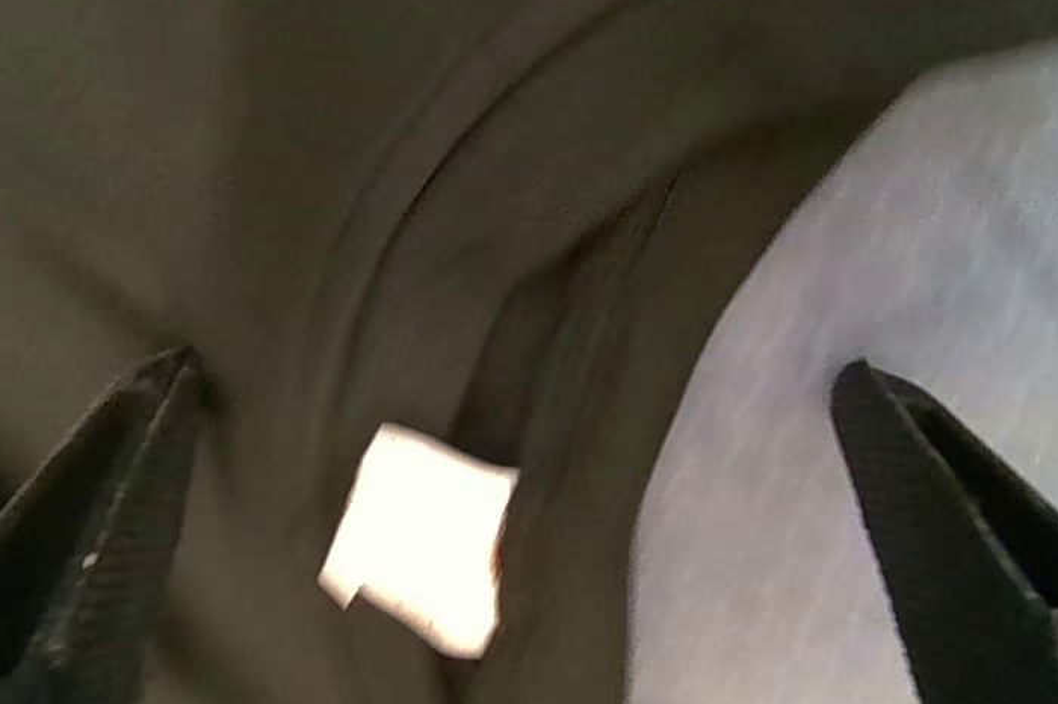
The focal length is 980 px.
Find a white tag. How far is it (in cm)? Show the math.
Position in the image: (420, 532)
Opposite edges: (346, 511), (496, 566)
Span in pixels = √((496 - 346)² + (566 - 511)²) = 160 px
Actual span ≈ 2.1 cm
Distance = focal length × actual span / span in pixels = 980 × 2.1 / 160 = 12.9 cm
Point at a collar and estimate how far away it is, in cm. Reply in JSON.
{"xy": [558, 216], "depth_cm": 10.4}
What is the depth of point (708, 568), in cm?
14.2
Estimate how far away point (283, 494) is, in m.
0.129
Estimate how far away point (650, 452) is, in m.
0.120
